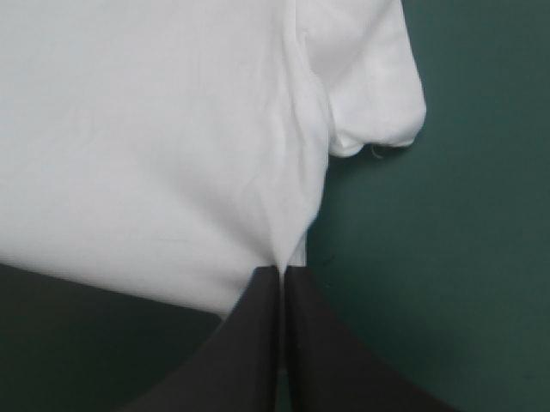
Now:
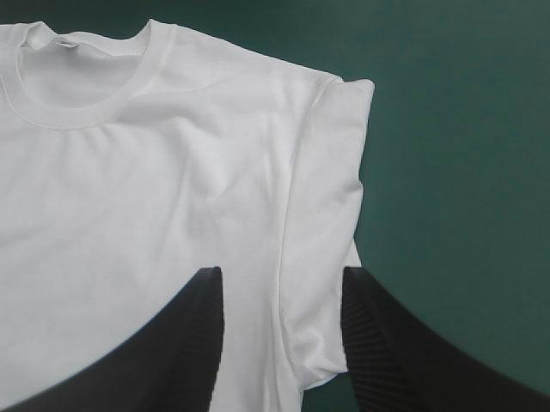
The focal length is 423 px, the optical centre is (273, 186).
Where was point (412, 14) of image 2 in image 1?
out of view
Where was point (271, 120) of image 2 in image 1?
out of view
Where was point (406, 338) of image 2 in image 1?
on the gripper
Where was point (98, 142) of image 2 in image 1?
out of view
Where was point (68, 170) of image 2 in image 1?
out of view
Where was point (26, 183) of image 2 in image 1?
out of view
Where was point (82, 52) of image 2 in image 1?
out of view
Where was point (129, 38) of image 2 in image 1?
out of view
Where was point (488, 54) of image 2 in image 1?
out of view
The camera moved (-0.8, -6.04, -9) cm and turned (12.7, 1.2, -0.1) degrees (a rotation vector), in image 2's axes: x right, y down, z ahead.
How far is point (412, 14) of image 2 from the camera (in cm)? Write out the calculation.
Same point in image 1: out of view, so can't triangulate
Estimated depth ~ 39.6 cm
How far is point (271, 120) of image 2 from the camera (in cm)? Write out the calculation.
Same point in image 1: out of view, so can't triangulate
Estimated depth ~ 35.4 cm
